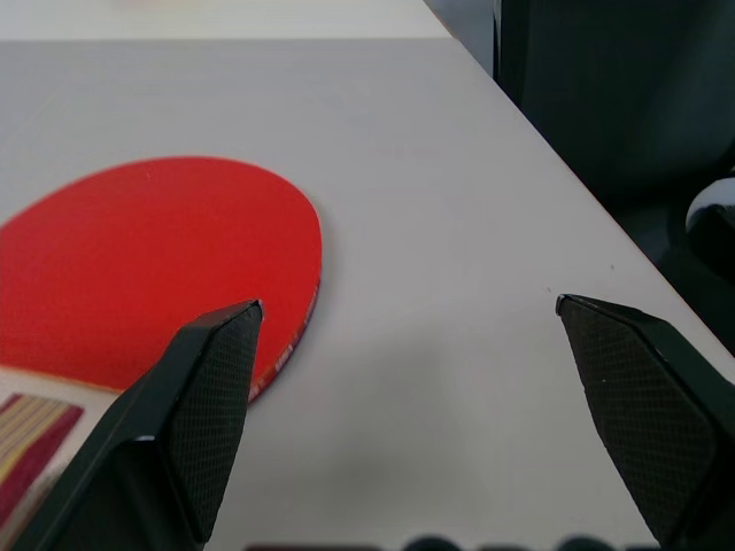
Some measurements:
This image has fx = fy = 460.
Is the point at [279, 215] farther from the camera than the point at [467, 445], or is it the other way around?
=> The point at [279, 215].
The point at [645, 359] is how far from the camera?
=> 7.2 cm.
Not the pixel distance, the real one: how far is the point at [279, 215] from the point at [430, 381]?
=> 11.7 cm.
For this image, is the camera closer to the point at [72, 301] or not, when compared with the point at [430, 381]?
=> No.
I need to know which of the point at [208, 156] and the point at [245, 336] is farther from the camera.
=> The point at [208, 156].
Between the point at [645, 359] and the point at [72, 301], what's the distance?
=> 20.5 cm.
